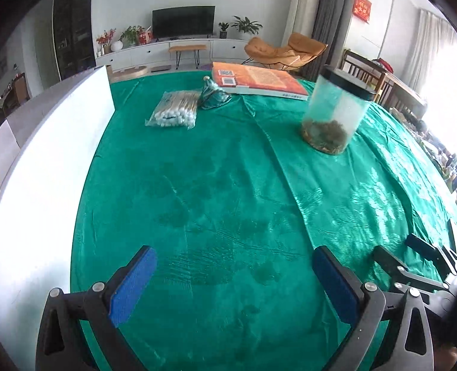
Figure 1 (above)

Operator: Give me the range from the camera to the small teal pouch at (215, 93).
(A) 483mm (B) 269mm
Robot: (B) 269mm
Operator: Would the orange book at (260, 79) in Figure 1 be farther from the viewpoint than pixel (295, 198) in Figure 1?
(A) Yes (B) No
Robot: (A) Yes
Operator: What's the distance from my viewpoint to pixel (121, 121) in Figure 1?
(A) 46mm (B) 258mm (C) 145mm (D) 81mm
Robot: (B) 258mm
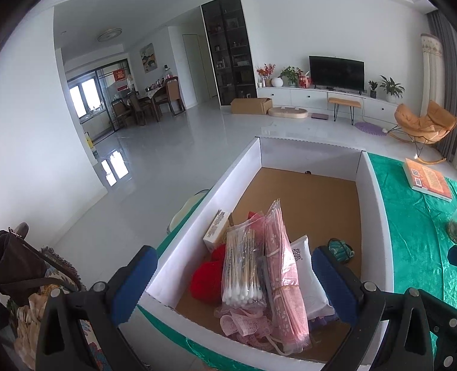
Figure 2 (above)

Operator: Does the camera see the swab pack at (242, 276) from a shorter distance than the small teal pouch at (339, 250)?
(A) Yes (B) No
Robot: (A) Yes
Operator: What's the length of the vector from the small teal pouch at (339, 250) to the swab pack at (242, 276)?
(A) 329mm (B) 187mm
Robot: (B) 187mm
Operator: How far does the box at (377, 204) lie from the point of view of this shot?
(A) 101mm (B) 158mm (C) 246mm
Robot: (C) 246mm
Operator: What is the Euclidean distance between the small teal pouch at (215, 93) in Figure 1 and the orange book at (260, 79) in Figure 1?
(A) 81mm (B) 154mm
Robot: (B) 154mm
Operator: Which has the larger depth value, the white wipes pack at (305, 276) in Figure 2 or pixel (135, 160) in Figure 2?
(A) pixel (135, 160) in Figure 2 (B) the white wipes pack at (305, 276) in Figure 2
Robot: (A) pixel (135, 160) in Figure 2
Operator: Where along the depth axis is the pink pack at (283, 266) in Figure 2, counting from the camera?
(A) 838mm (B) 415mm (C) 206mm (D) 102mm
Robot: (C) 206mm
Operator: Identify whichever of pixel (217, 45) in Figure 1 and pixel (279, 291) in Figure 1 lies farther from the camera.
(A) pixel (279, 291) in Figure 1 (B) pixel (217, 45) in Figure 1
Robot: (B) pixel (217, 45) in Figure 1
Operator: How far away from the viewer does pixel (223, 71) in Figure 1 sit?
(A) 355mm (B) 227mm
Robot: (A) 355mm
